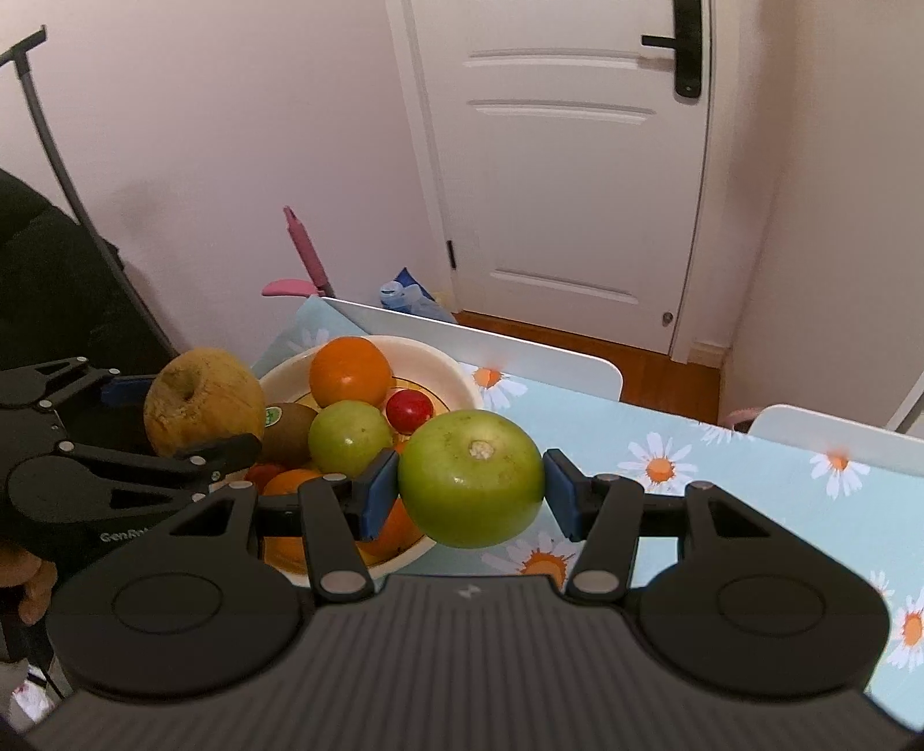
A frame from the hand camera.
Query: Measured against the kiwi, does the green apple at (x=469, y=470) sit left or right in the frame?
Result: Right.
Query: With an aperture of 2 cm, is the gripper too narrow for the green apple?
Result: Yes.
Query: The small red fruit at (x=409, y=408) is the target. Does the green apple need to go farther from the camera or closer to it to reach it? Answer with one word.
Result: Farther.
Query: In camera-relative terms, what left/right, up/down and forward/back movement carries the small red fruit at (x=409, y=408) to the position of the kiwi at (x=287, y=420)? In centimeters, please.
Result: 8.4 cm to the left / 1.0 cm down / 1.1 cm back.
